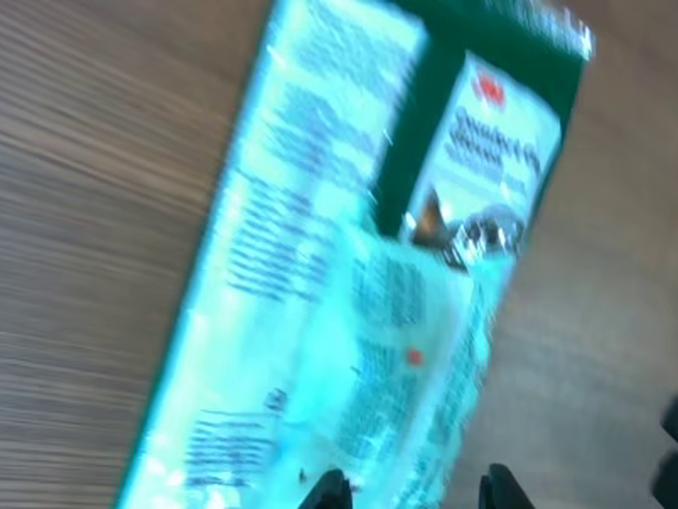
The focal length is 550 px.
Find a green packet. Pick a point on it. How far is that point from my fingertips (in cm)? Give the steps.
Where the fingertips would meet: at (413, 497), depth ≈ 9.5 cm
Green packet: at (395, 145), depth ≈ 20.8 cm
Forward = object depth - fingertip depth = 20.8 - 9.5 = 11.3 cm
Right of the fingertips ≈ -0.8 cm
Down from the fingertips ≈ -9.4 cm
Straight-line distance = √(forward² + right² + down²) = √(11.3² + (-0.8)² + (-9.4)²) = 14.7 cm
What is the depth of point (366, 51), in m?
0.198
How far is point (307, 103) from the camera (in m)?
0.189
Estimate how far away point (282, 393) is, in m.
0.201
